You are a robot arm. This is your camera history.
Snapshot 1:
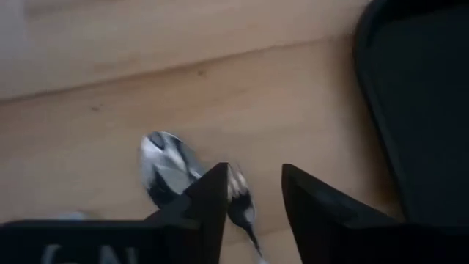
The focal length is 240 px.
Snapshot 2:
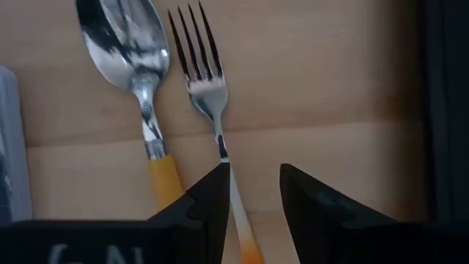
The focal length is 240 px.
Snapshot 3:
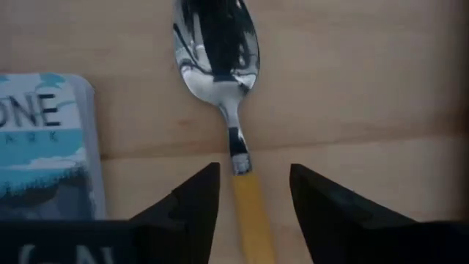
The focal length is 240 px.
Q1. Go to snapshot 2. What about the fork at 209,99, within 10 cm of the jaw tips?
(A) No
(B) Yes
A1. (B)

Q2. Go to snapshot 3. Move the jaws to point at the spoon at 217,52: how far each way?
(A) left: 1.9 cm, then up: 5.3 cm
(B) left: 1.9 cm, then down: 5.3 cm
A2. (A)

